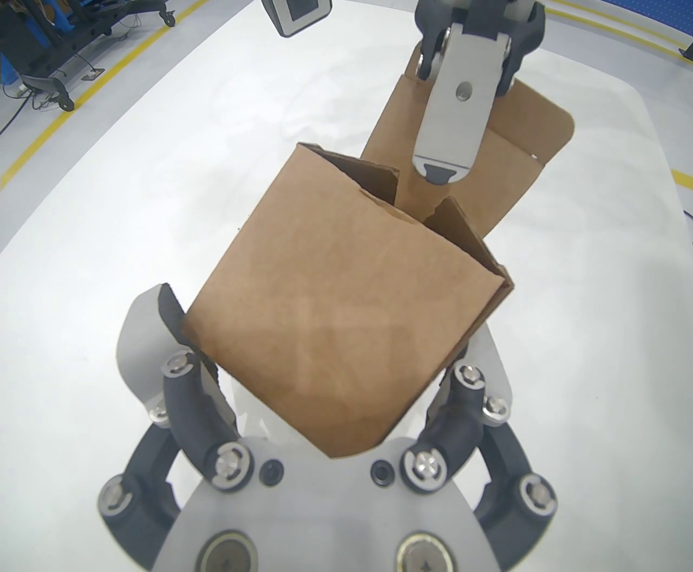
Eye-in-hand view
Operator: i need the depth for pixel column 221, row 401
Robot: approximately 0.077 metres
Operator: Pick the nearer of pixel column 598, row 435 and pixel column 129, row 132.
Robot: pixel column 598, row 435
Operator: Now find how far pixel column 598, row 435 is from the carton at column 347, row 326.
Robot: approximately 0.197 metres
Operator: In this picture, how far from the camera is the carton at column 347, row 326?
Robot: approximately 0.084 metres
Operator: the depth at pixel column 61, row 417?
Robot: approximately 0.150 metres
